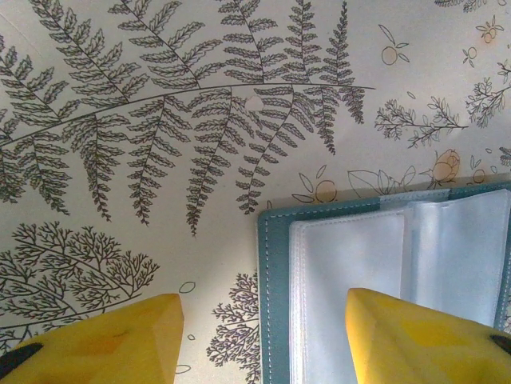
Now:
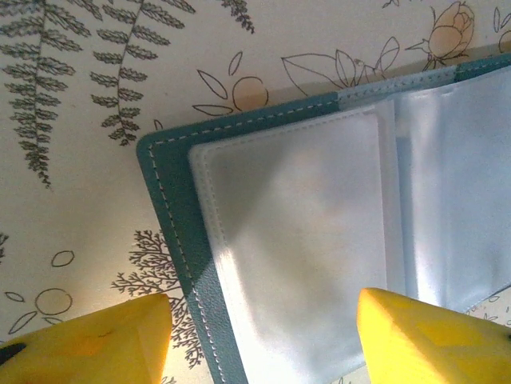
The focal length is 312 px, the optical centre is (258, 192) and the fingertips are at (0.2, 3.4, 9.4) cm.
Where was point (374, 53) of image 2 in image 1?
[400, 174]
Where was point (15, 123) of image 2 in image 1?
[188, 192]
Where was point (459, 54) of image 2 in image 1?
[450, 180]
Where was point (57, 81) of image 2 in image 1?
[219, 170]
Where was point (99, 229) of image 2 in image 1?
[216, 269]
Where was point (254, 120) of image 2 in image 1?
[330, 209]
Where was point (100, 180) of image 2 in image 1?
[226, 235]
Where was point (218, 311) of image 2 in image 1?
[281, 341]
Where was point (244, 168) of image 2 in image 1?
[323, 240]
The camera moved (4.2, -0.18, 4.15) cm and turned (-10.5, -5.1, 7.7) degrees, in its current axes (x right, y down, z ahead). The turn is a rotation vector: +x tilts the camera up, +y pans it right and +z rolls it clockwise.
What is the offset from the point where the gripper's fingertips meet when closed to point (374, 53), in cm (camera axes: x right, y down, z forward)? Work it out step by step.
Same point in image 1: (400, 174)
Lens distortion: small
With the camera's turn undone = (400, 174) rotated by (10.5, 5.1, -7.7) degrees = (433, 90)
Shift in x = 433 - 374 = 59 px
Pixels from centre = 433 - 258 = 175 px
Depth = (focal length * move right - pixels from centre * move ahead) / shift = (312 * 4.2 - 175 * 4.15) / 59 = (1310.4 - 726.25) / 59 = 584.15 / 59 = 9.9 cm
Right of the camera = (x - centre x) * depth / focal length = (374 - 258) * 9.9 / 312 = 3.7 cm
Down from the camera = (y - centre y) * depth / focal length = (53 - 192) * 9.9 / 312 = -4.4 cm
Offset = (right, down, depth) - fingertips = (3.7, -4.4, 9.9) - (0.2, 3.4, 9.4) = (3.5, -7.8, 0.5) cm
Would the fingertips close on that exact spot? no
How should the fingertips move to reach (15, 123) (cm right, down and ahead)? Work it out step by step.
Same point in image 1: (188, 192)
Lens distortion: small
With the camera's turn undone = (188, 192) rotated by (10.5, 5.1, -7.7) degrees = (213, 142)
Shift in x = 213 - 15 = 198 px
Pixels from centre = 213 - 258 = -45 px
Depth = (focal length * move right - pixels from centre * move ahead) / shift = (312 * 4.2 - (-45) * 4.15) / 198 = (1310.4 - (-186.75)) / 198 = 1497.15 / 198 = 7.6 cm
Right of the camera = (x - centre x) * depth / focal length = (15 - 258) * 7.6 / 312 = -5.9 cm
Down from the camera = (y - centre y) * depth / focal length = (123 - 192) * 7.6 / 312 = -1.7 cm
Offset = (right, down, depth) - fingertips = (-5.9, -1.7, 7.6) - (0.2, 3.4, 9.4) = (-6.1, -5.1, -1.8) cm
Would the fingertips close on that exact spot? no
